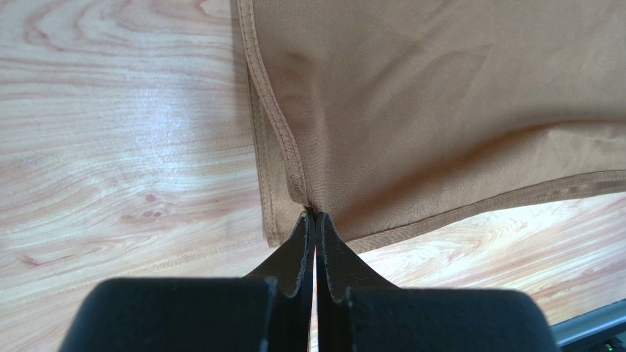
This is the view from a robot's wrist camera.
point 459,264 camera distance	11.3 inches.
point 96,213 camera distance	7.2 inches.
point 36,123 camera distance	6.2 inches.
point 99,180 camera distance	6.9 inches.
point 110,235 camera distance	7.5 inches.
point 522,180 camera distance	9.8 inches.
